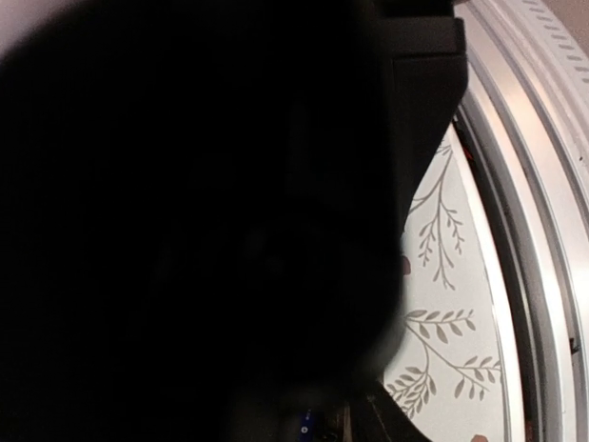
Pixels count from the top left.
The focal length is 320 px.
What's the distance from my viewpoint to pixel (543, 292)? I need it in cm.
11.8 centimeters, roughly.
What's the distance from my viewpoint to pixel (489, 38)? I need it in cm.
16.9 centimeters, roughly.
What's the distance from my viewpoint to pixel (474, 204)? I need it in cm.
14.6 centimeters, roughly.
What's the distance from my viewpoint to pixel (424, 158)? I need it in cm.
8.8 centimeters, roughly.
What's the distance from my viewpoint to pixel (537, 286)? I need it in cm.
12.3 centimeters, roughly.
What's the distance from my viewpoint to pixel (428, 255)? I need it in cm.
13.2 centimeters, roughly.
